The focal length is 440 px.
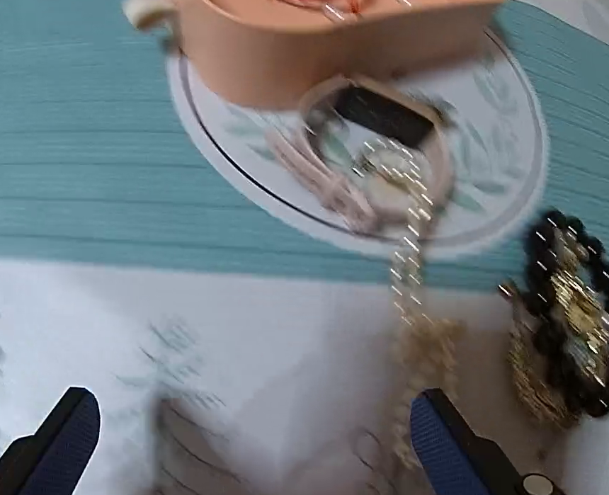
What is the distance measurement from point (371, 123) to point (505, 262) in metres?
0.085

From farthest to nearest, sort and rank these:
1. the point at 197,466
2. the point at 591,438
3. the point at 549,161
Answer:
1. the point at 549,161
2. the point at 591,438
3. the point at 197,466

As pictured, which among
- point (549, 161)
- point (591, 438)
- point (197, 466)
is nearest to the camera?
point (197, 466)

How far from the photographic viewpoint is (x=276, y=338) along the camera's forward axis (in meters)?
0.151

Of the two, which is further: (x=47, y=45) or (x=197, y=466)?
(x=47, y=45)

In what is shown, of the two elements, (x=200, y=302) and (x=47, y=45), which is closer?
(x=200, y=302)

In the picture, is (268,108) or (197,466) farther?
(268,108)

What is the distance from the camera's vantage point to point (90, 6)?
0.193m

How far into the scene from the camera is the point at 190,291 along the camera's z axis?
0.496ft

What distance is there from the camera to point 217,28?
0.484 feet

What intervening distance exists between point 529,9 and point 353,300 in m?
0.281

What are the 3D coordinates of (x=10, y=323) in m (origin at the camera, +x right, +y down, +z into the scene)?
(-0.108, 0.027, 0.133)

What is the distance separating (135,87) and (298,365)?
13.9cm

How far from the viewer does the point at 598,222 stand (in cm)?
20.4

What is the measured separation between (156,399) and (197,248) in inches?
2.23

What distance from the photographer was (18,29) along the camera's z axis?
0.182m

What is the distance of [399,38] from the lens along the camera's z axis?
17.8 cm

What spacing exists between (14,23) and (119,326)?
0.189 meters

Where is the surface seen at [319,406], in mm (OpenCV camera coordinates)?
(6, 55, 146)

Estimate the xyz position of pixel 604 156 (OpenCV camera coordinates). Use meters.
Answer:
(0.193, -0.061, 0.226)

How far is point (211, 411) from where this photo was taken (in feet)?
0.453

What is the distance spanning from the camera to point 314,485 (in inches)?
5.34

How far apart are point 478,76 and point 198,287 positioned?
190mm
